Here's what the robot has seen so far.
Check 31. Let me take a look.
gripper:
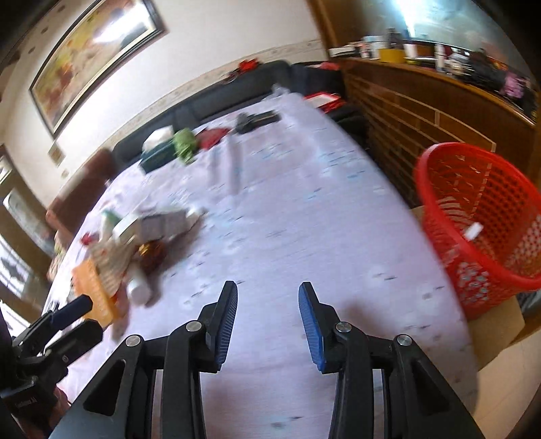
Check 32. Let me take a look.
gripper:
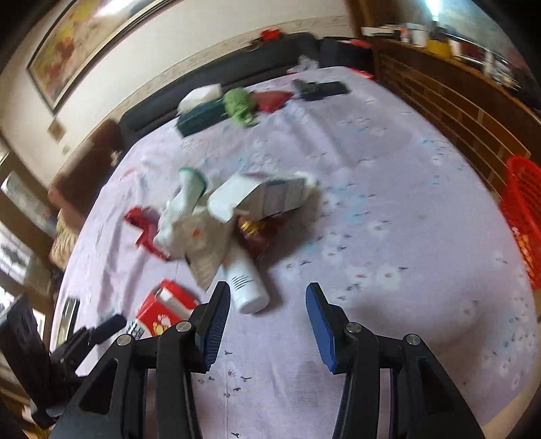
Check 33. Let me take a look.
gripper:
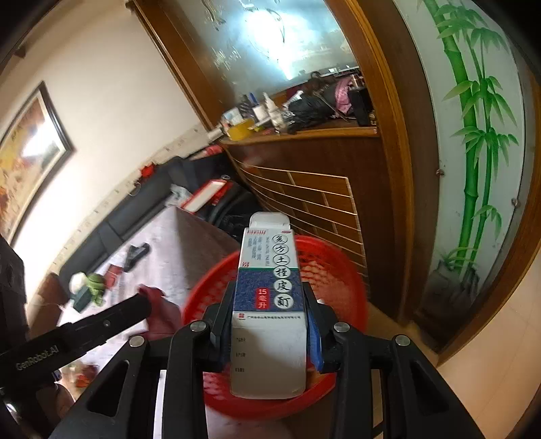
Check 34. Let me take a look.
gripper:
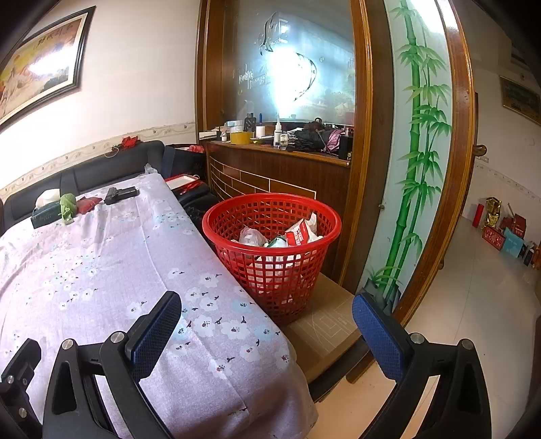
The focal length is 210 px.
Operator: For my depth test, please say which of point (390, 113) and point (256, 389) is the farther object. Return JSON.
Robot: {"estimate": "point (390, 113)"}
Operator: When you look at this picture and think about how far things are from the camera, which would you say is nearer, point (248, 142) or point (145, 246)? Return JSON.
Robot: {"estimate": "point (145, 246)"}
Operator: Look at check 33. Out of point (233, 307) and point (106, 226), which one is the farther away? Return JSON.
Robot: {"estimate": "point (106, 226)"}
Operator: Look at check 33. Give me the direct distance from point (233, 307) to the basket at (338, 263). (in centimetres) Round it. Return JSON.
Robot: {"estimate_cm": 13}
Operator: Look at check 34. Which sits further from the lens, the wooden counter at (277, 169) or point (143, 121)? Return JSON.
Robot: {"estimate": "point (143, 121)"}
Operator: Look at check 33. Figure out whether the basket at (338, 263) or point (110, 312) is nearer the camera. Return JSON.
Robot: {"estimate": "point (110, 312)"}
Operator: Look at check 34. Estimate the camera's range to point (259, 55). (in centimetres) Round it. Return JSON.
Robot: {"estimate_cm": 80}
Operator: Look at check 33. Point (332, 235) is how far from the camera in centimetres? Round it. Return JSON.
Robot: {"estimate_cm": 64}
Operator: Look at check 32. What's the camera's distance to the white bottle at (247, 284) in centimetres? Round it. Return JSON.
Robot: {"estimate_cm": 17}
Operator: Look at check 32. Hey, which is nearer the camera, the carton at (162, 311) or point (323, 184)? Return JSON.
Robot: {"estimate": "carton at (162, 311)"}
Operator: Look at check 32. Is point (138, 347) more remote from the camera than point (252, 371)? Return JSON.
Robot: {"estimate": false}
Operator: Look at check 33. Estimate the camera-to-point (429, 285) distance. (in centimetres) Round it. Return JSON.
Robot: {"estimate_cm": 52}
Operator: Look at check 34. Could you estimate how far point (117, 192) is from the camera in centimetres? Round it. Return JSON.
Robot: {"estimate_cm": 52}
